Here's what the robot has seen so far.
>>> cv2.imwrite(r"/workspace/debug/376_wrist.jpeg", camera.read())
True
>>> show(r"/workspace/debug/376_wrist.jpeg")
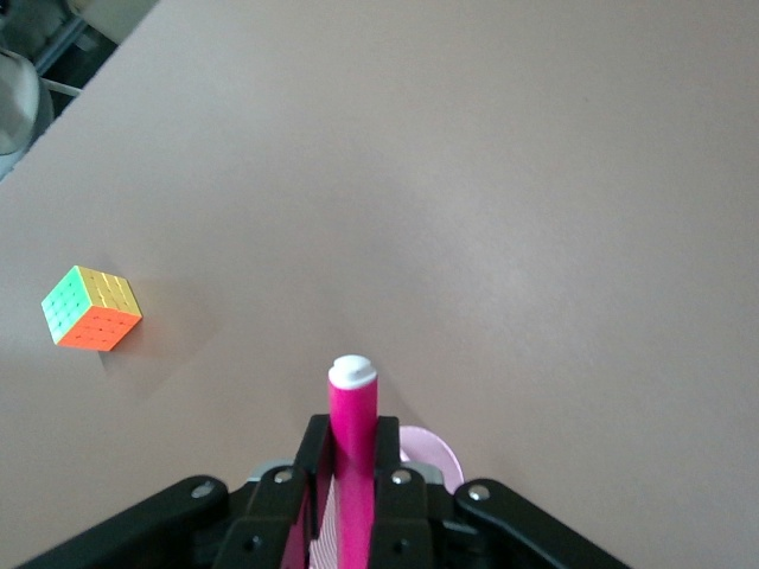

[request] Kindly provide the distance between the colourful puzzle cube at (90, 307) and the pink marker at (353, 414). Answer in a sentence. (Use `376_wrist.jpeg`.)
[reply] The 3D distance between the colourful puzzle cube at (90, 307) and the pink marker at (353, 414) comes to 41.3cm.
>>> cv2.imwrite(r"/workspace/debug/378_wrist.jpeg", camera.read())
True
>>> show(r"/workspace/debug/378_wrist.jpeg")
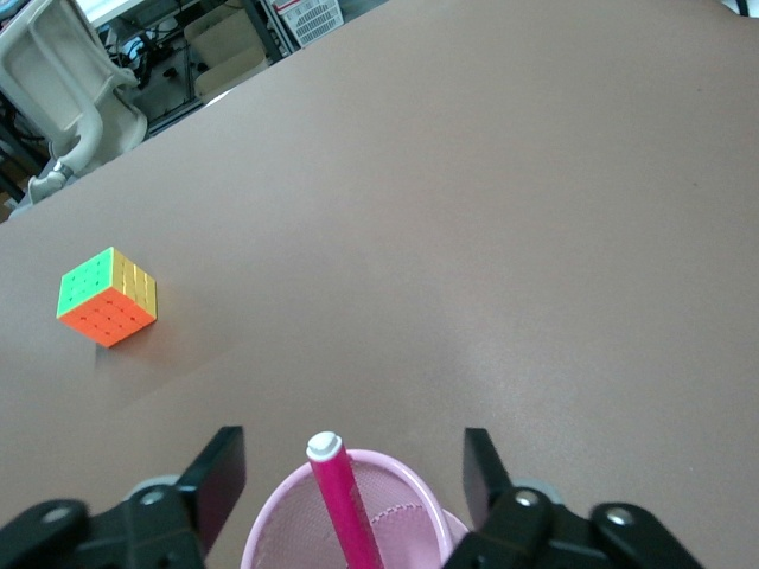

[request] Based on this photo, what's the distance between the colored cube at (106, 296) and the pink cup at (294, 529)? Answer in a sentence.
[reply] The direct distance between the colored cube at (106, 296) and the pink cup at (294, 529) works out to 30.7cm.
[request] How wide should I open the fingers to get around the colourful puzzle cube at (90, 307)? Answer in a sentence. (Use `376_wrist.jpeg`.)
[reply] The real-world width of the colourful puzzle cube at (90, 307) is close to 9.4cm.
